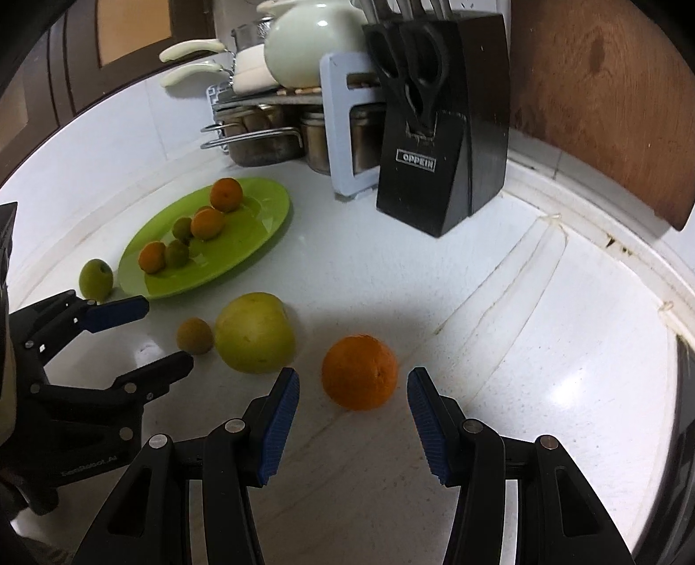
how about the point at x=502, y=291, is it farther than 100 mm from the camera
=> Yes.
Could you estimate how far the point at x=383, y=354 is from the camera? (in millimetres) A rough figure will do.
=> 126
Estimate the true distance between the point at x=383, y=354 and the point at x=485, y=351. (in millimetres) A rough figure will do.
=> 84
